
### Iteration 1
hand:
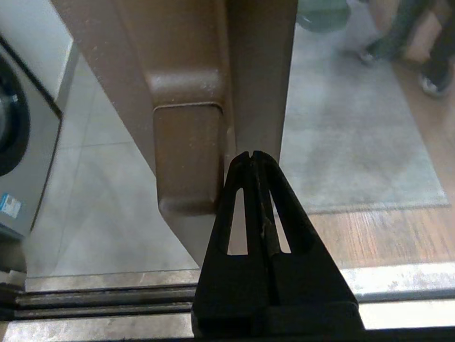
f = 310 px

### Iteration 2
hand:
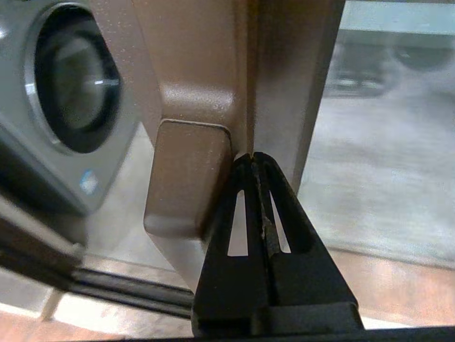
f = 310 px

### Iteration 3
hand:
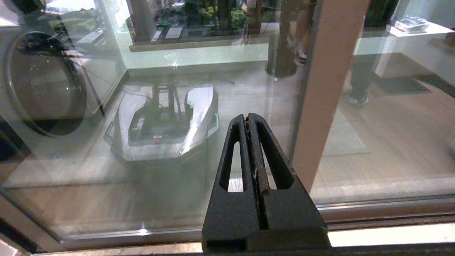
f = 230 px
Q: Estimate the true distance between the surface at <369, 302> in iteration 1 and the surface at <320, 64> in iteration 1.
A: 1.106 m.
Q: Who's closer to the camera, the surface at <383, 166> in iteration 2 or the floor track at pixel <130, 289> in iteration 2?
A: The floor track at pixel <130, 289> in iteration 2.
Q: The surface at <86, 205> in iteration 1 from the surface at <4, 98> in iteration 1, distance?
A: 0.497 m.
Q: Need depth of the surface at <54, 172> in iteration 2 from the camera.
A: 0.975 m.
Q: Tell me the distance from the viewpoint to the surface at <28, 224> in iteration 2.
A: 0.879 m.
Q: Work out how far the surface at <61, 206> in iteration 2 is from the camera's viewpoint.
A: 1.144 m.
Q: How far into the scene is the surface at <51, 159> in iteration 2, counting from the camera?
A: 0.940 m.
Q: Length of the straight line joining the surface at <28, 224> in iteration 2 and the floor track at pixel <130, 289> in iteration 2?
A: 0.418 m.
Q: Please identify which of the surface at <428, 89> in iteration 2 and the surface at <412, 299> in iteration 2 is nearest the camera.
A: The surface at <412, 299> in iteration 2.
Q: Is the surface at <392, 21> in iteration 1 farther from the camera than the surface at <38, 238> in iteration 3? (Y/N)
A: Y.
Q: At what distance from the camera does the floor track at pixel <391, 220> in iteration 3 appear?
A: 0.987 m.
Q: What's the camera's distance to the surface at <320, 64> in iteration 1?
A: 1.540 m.
